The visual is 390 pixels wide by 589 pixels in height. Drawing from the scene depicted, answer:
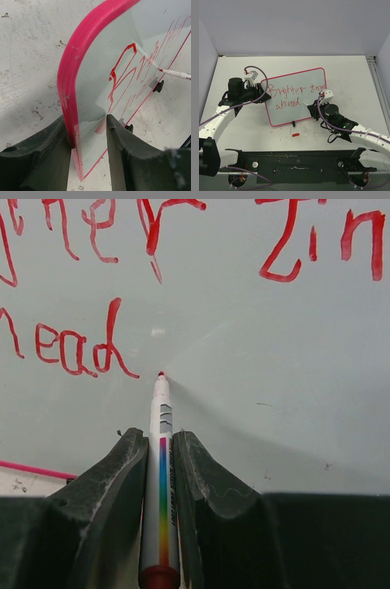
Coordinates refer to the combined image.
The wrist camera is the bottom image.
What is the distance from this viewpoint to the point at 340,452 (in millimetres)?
187

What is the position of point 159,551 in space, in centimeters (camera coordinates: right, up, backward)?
(-0.9, -4.1, -9.0)

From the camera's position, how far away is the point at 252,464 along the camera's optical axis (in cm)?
20.5

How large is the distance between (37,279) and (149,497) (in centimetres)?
14.4

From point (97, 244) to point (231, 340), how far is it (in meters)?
0.080

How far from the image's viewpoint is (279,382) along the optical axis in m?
0.177

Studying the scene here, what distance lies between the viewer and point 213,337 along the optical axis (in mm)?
175

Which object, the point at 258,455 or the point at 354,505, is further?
the point at 258,455

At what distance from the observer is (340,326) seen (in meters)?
0.158

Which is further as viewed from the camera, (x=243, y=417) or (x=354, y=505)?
(x=243, y=417)

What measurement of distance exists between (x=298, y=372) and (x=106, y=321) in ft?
0.335

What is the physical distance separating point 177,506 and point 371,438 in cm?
12.0

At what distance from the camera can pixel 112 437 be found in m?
0.226

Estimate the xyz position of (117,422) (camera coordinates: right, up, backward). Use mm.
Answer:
(-49, -18, -219)

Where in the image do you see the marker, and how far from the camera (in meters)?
(160, 444), 0.130 meters

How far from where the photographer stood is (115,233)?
0.538 ft

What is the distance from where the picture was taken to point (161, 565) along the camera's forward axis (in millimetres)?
86

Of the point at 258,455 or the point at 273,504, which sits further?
the point at 258,455
